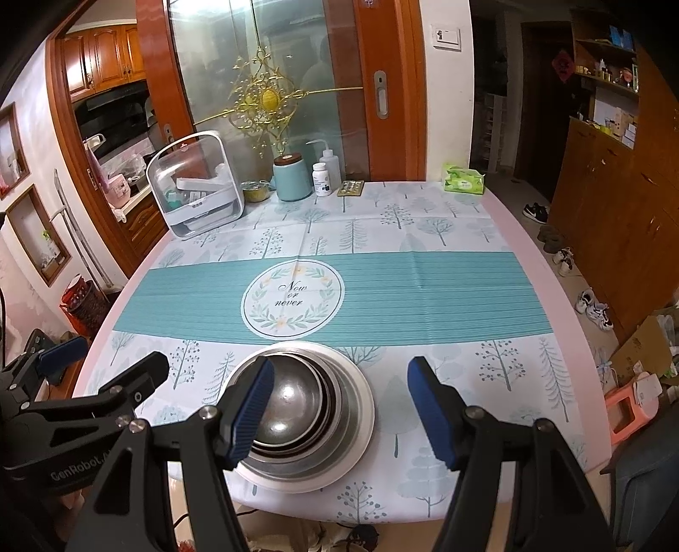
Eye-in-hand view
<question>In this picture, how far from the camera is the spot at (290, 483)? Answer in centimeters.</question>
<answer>It's roughly 24.6 cm from the lens.</answer>
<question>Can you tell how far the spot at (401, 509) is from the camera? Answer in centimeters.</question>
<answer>Approximately 22.3 cm.</answer>
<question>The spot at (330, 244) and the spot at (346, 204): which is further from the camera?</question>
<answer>The spot at (346, 204) is deeper.</answer>
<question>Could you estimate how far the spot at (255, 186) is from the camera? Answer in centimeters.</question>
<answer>Looks like 79.0 cm.</answer>
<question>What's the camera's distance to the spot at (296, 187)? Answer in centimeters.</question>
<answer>The depth is 73.2 cm.</answer>
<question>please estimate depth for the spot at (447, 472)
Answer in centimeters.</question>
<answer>It's about 24.6 cm away.</answer>
